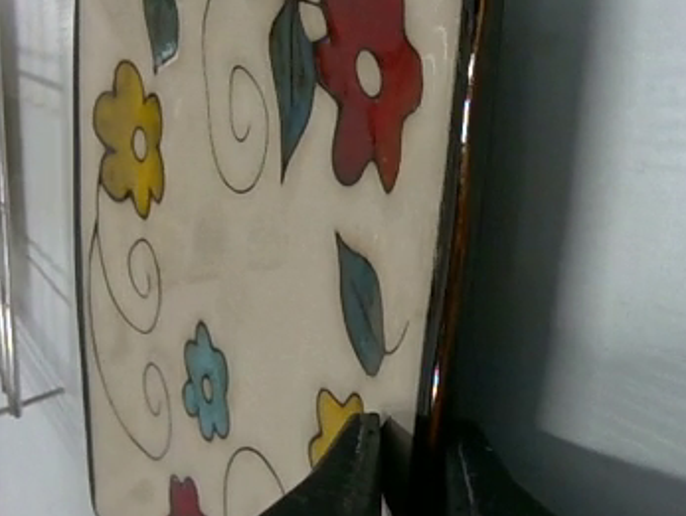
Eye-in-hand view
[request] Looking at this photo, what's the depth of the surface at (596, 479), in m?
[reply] I'd say 0.12 m.
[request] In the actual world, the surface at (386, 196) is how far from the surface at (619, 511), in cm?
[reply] Around 7 cm.
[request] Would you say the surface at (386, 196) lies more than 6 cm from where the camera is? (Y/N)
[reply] Y.
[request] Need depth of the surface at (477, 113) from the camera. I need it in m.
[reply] Maybe 0.12 m.
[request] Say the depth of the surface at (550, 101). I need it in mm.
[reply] I'd estimate 126 mm.
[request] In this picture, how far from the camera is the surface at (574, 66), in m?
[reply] 0.12 m from the camera.
